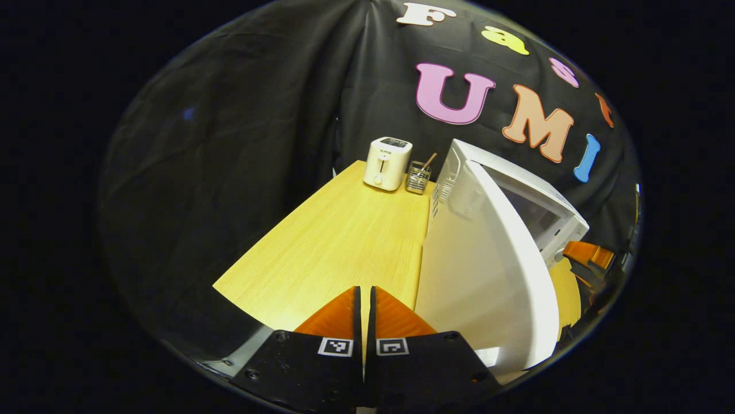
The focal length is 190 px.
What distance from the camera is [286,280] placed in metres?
0.28

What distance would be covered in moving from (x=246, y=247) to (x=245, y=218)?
0.12 metres

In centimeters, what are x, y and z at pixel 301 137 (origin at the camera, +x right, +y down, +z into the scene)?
(-24.9, -31.5, 61.6)

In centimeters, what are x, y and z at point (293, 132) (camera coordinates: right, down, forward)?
(-23.4, -28.3, 50.3)

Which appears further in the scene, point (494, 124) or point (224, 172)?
point (494, 124)

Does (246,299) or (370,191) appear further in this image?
(370,191)

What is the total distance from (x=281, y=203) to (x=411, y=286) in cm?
49.7

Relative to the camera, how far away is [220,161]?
32.2 cm

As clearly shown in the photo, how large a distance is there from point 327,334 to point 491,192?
0.21m

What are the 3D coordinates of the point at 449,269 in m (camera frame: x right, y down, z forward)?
(0.106, 0.087, 0.210)

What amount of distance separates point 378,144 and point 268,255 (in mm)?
463

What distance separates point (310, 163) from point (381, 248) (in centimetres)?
56.4

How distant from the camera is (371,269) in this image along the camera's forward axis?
0.34m

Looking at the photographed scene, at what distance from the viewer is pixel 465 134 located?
0.61 meters

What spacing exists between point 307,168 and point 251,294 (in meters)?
0.63

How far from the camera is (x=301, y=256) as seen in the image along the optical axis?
13.09 inches

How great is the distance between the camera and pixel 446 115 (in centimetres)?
60.0

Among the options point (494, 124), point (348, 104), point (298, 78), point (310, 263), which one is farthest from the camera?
point (348, 104)

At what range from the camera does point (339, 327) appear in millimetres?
81

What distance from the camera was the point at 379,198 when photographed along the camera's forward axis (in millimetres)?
567

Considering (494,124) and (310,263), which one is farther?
(494,124)

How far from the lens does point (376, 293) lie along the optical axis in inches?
4.79

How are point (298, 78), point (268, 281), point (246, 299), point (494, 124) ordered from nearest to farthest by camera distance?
1. point (246, 299)
2. point (268, 281)
3. point (298, 78)
4. point (494, 124)
